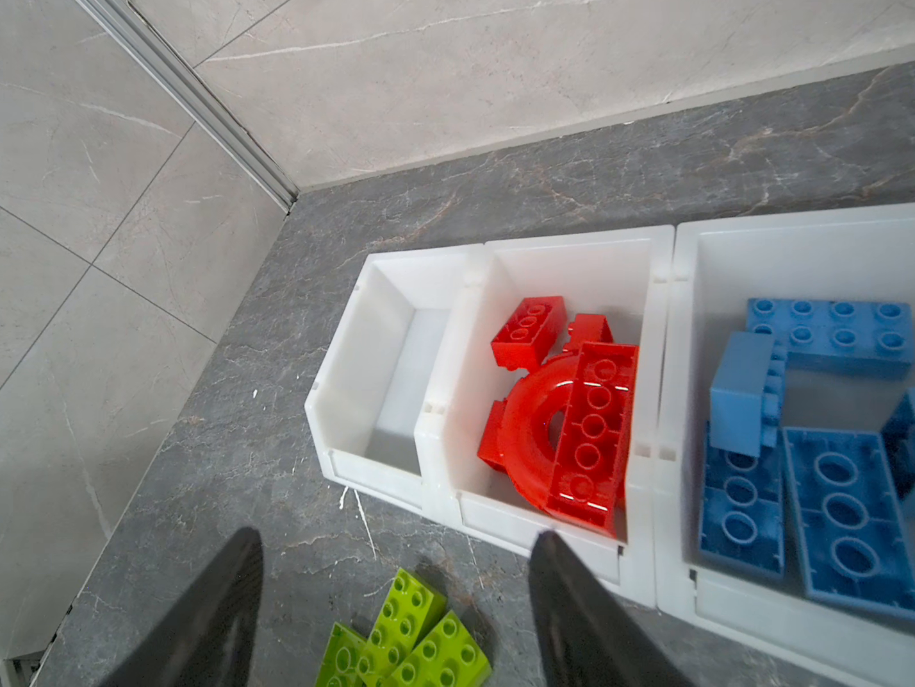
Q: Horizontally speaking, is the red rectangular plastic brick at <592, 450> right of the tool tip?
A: yep
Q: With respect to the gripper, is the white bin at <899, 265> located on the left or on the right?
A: right
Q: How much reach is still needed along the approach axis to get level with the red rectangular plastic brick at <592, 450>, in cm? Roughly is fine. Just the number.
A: 11
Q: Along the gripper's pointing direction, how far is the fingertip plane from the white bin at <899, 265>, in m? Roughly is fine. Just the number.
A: 0.12
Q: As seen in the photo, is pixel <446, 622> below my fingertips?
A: yep
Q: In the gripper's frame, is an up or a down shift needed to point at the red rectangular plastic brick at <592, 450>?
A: down
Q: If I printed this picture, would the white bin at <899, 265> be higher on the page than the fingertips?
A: yep
